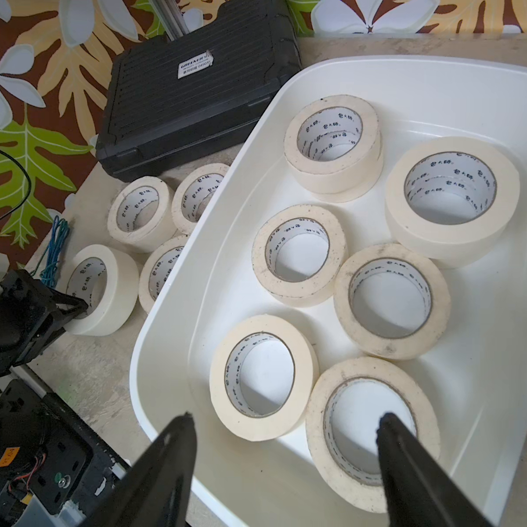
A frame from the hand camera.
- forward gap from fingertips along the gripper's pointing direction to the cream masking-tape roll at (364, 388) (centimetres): 16.0
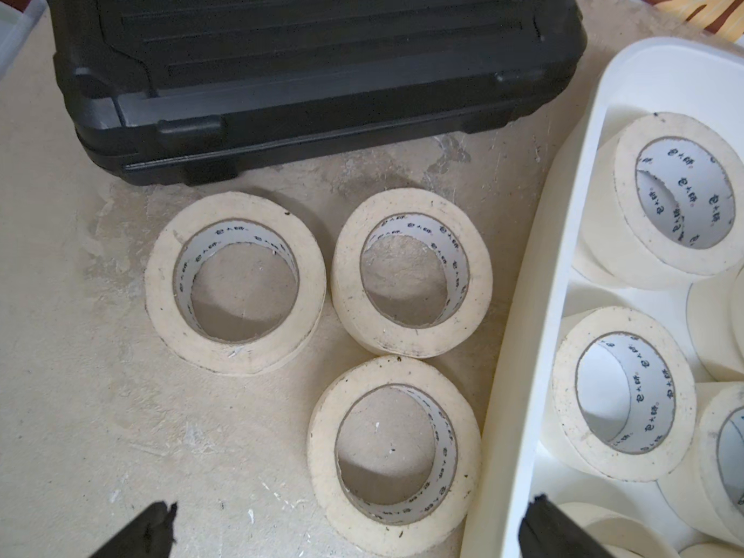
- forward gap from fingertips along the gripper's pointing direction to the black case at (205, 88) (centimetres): 18.8
